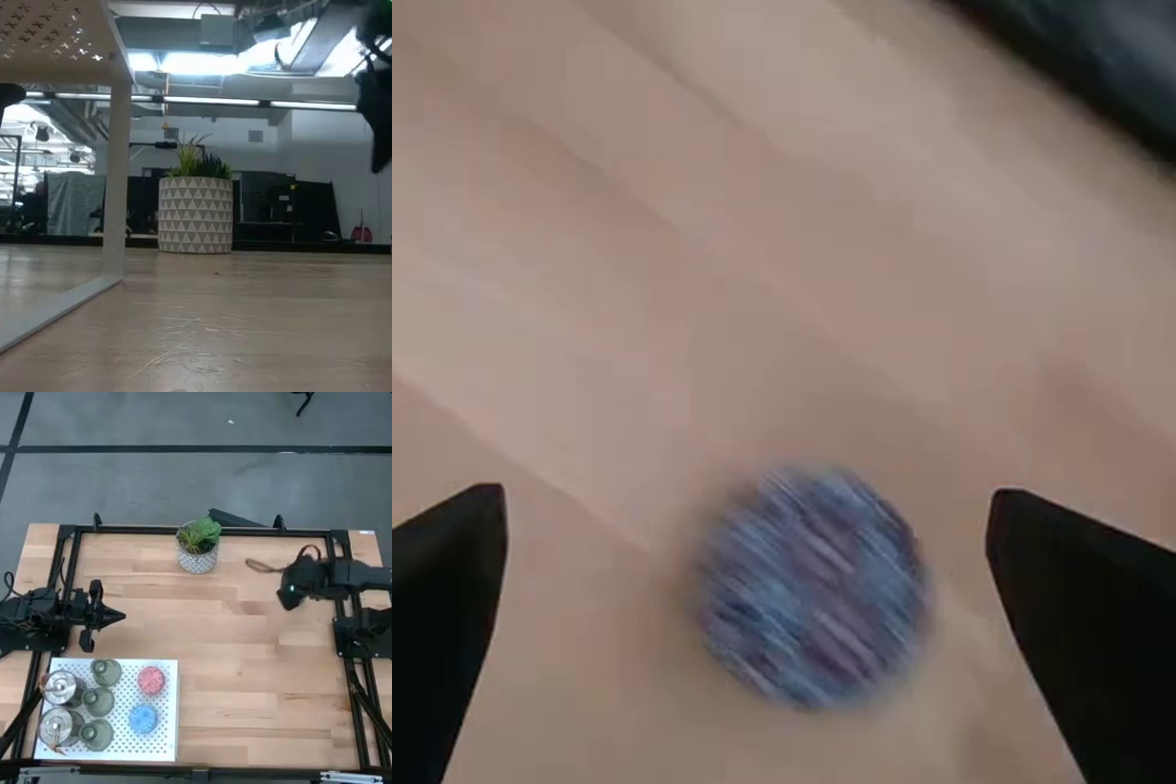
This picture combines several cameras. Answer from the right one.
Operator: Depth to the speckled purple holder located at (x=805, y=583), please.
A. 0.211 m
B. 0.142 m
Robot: A
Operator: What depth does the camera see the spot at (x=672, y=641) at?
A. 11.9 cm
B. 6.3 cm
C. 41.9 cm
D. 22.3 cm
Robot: D
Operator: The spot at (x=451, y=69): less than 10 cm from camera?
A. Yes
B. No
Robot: B
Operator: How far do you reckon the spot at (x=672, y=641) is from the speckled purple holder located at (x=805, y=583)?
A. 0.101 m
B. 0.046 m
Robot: B
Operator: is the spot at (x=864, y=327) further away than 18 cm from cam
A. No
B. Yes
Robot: B
